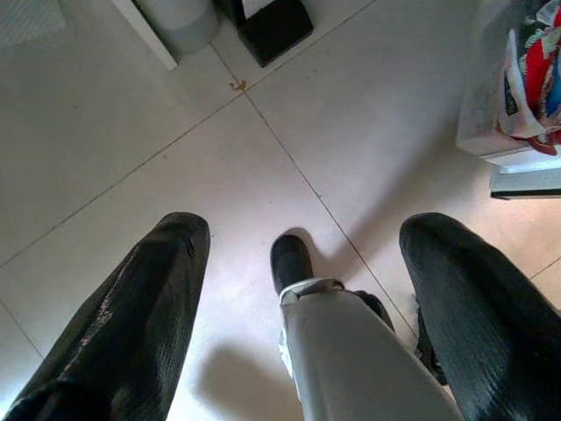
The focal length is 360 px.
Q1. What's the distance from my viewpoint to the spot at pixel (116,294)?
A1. The range from the camera to the spot at pixel (116,294) is 0.062 m.

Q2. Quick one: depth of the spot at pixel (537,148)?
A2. The spot at pixel (537,148) sits 0.414 m from the camera.

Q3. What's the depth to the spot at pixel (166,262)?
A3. From the viewpoint of this photo, the spot at pixel (166,262) is 0.071 m away.

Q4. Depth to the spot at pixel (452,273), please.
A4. From the look of it, the spot at pixel (452,273) is 0.075 m from the camera.

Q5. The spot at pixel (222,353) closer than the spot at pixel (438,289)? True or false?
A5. False

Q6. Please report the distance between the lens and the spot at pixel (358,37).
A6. The range from the camera to the spot at pixel (358,37) is 0.630 m.

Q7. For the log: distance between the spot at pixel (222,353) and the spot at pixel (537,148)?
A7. distance from the spot at pixel (222,353) to the spot at pixel (537,148) is roughly 0.566 m

